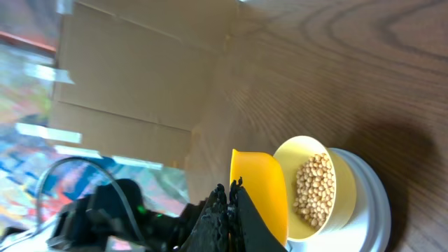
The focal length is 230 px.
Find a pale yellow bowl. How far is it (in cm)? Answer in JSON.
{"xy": [302, 146], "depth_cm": 29.9}
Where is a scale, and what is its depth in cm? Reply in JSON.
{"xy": [362, 235], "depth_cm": 22.8}
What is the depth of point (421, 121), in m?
0.237
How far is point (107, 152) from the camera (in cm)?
104.4
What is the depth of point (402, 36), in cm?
27.6
